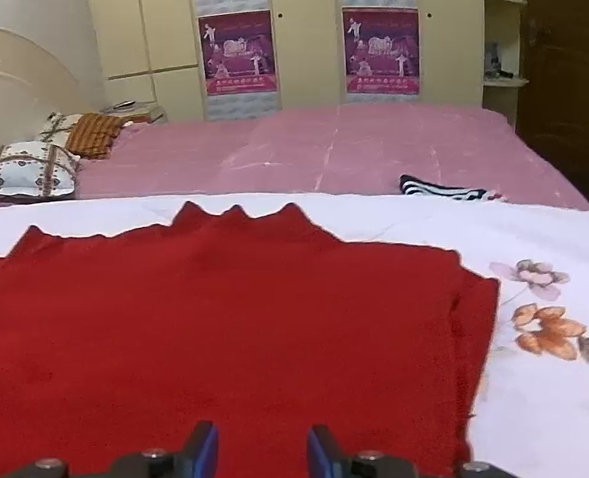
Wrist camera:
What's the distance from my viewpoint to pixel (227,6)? ~91.5 inches.
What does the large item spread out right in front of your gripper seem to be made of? Soft fabric
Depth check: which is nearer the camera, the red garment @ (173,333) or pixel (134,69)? The red garment @ (173,333).
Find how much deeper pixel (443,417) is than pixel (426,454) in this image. ~1.4 inches.
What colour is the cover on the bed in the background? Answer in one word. Pink
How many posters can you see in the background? There are two posters.
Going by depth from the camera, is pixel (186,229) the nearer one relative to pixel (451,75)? Yes.
